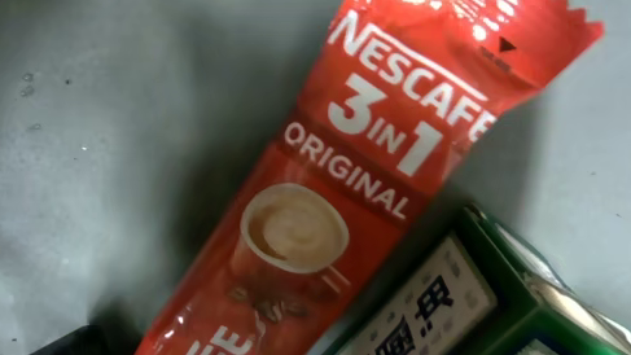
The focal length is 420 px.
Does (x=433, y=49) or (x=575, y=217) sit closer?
(x=433, y=49)

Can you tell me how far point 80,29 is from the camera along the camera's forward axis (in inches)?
2.87

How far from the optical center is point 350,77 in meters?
0.07

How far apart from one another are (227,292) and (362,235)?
1.08 inches

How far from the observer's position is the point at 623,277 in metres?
0.09

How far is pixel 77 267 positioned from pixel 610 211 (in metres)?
0.11

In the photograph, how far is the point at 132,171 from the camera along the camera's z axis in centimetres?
8.2

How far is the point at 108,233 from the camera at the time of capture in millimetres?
87

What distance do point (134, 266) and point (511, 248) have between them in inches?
2.96

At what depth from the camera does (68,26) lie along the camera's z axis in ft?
0.24

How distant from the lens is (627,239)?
0.09 m

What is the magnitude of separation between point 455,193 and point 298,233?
0.111ft

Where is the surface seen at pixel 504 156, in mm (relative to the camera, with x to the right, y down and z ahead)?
(37, -4, 82)

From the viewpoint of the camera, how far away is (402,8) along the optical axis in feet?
0.21

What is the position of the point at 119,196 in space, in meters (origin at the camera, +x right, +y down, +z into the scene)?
(-0.039, 0.004, 0.084)

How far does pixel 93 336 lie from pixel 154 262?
2.1cm

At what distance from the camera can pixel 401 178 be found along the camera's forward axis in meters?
0.07

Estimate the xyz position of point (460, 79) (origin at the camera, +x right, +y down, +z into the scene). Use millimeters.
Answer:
(22, -15, 65)

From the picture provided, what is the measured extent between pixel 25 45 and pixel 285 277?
61 mm

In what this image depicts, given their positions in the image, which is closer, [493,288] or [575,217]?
[493,288]
